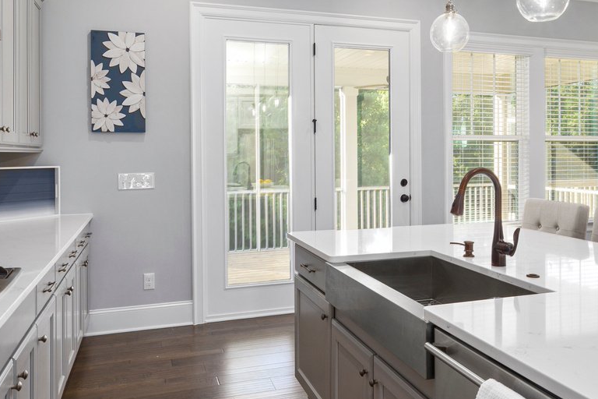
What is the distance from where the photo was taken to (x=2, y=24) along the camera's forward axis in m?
2.85

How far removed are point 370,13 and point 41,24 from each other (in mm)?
2455

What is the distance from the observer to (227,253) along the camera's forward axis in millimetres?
4357

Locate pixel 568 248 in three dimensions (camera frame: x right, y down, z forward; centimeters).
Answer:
(118, 21, 236)

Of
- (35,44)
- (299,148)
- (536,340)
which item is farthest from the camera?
(299,148)

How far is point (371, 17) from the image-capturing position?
4.53m

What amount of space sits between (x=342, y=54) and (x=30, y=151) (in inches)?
93.4

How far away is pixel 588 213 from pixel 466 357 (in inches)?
79.2

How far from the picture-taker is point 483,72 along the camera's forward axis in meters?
4.94

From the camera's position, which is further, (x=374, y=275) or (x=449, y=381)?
(x=374, y=275)

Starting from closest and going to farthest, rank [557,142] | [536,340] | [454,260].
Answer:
[536,340]
[454,260]
[557,142]

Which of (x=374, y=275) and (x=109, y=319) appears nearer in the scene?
(x=374, y=275)

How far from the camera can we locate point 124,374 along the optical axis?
3.38m

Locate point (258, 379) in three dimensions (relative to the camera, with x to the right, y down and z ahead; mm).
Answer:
(-210, 998, 3255)

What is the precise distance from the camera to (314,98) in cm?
440

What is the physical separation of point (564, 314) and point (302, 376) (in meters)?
1.63

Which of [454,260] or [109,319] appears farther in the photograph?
[109,319]

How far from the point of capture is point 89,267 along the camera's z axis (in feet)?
13.2

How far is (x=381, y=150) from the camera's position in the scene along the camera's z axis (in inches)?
182

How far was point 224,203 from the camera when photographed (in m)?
4.32

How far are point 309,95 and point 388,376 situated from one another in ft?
9.67

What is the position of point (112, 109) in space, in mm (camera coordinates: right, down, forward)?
(-1299, -648, 4039)

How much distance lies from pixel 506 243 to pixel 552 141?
361 centimetres
